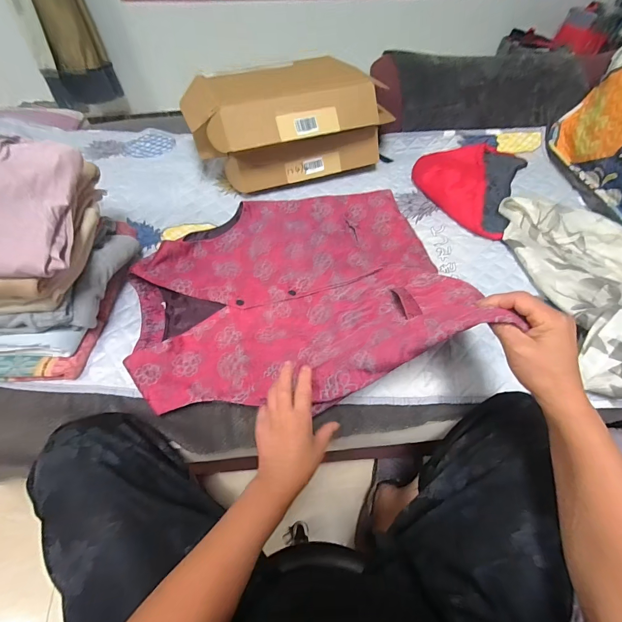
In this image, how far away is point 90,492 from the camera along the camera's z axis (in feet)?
1.239

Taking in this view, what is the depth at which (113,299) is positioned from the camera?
65.8cm

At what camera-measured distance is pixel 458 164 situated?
0.835 m

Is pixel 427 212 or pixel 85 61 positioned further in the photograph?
pixel 85 61

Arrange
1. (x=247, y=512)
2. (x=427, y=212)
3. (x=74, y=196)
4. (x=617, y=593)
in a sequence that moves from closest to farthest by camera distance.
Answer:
(x=617, y=593) → (x=247, y=512) → (x=74, y=196) → (x=427, y=212)

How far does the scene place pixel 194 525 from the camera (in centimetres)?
44.2

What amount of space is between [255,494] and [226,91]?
0.851 meters

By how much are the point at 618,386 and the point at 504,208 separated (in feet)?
1.418

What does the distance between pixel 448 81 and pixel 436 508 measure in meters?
1.180

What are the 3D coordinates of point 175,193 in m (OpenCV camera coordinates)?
(-0.346, -0.299, 0.847)

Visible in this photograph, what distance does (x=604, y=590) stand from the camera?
289mm

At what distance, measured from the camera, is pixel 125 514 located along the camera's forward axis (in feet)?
1.290

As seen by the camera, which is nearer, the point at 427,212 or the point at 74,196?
the point at 74,196

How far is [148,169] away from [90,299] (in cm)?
53.0

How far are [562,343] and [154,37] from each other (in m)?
2.472

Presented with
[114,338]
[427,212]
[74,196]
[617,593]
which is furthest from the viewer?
[427,212]

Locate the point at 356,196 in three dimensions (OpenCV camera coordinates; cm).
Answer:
(11.0, -27.5, 80.1)

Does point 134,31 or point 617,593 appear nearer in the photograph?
point 617,593

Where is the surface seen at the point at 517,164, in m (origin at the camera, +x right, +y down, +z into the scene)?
(0.574, -0.407, 0.924)

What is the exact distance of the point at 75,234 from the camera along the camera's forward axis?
1.754 ft

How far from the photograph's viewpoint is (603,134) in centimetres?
88.6

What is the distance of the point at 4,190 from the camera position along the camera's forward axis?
466 mm

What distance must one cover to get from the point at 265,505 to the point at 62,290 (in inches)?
17.43
